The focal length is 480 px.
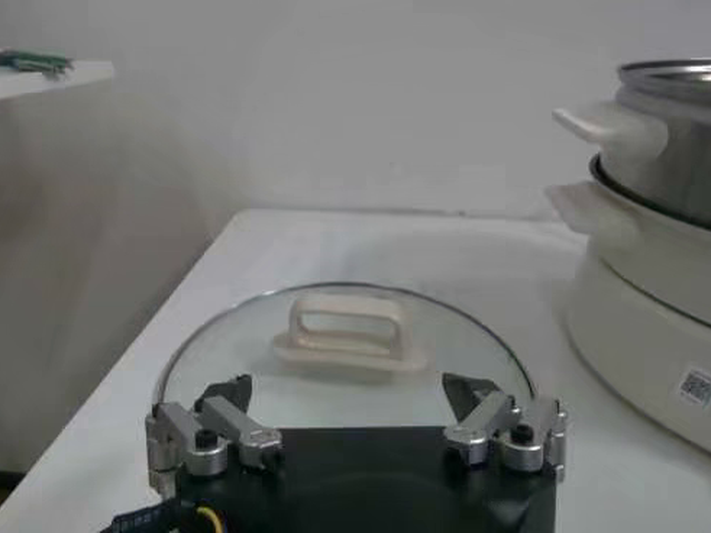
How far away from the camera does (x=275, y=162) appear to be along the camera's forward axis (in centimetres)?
67.5

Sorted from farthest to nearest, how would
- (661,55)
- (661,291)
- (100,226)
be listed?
(100,226) > (661,55) > (661,291)

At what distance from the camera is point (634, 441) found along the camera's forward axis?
32.7 centimetres

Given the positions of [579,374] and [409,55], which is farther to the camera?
[409,55]

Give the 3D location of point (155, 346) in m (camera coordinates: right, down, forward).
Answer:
(-0.174, 0.070, 0.401)

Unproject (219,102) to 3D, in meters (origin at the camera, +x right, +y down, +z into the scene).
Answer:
(-0.188, -0.226, 0.644)

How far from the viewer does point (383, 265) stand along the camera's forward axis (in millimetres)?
547

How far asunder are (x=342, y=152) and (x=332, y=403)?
0.407 meters

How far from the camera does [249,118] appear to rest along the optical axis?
65.1cm

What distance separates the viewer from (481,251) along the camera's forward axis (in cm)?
58.3

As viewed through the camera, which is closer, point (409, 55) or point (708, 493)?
point (708, 493)

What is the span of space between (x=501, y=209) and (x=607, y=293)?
0.338 meters

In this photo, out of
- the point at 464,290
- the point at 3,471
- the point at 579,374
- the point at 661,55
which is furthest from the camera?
the point at 3,471

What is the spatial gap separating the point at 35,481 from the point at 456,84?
23.36 inches

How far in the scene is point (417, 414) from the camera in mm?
341

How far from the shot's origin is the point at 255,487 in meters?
0.137

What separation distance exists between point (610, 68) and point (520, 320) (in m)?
0.357

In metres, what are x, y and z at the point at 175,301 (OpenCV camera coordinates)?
(-0.181, 0.036, 0.467)

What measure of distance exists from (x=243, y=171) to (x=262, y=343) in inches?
14.11

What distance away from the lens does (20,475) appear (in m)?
1.034

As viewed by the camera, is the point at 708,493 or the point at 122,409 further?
the point at 122,409

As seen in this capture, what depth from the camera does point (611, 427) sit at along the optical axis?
1.106 ft

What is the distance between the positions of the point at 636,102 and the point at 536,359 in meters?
0.204
